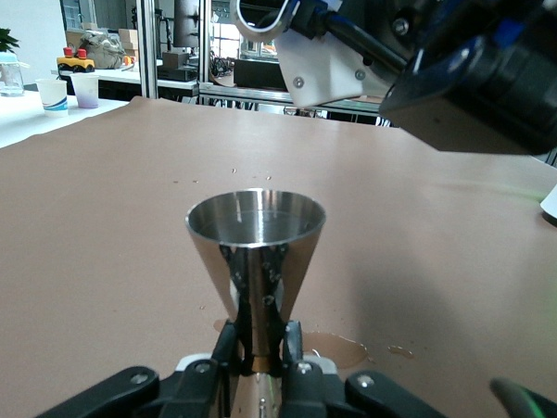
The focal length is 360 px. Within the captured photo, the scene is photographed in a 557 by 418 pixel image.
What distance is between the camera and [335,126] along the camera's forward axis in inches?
43.48

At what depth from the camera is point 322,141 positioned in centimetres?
91.4

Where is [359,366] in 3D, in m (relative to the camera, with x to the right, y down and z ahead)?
(0.061, 0.120, 0.269)

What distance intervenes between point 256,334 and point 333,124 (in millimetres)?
1050

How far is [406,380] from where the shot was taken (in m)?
0.261

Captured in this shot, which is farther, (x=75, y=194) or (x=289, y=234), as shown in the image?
(x=75, y=194)

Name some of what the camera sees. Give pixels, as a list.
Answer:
- silver jigger (257, 241)

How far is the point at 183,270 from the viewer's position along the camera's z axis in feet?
1.185

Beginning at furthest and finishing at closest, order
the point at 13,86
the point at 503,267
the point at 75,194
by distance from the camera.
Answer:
the point at 13,86 > the point at 75,194 > the point at 503,267

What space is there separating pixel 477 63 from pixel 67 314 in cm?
32.3

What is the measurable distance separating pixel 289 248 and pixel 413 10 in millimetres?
146

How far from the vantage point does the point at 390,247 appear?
44.5cm

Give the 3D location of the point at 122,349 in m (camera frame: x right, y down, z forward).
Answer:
(-0.115, 0.104, 0.264)

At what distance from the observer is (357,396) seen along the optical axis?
0.103 m

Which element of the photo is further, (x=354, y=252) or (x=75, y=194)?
(x=75, y=194)

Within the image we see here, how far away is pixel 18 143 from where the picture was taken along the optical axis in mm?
679

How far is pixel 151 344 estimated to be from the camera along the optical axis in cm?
27.1

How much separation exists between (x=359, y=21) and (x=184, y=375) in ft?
0.649
